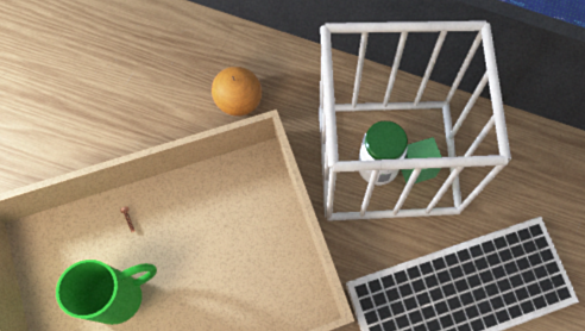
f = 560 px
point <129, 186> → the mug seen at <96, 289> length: 5.8 inches
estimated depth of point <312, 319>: 29.2 inches
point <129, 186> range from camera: 32.2 inches
